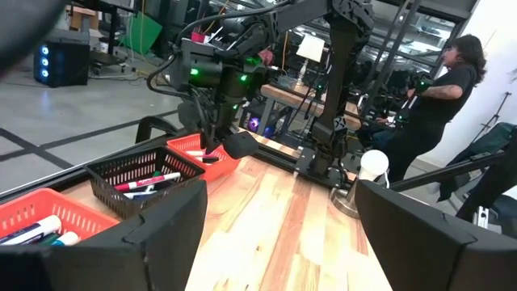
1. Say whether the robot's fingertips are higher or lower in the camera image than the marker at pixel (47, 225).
higher
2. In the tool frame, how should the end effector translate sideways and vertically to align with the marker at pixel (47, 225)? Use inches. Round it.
left by 10 / down by 5
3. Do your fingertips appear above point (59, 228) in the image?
yes
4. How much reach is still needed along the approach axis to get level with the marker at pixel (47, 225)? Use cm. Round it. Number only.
15
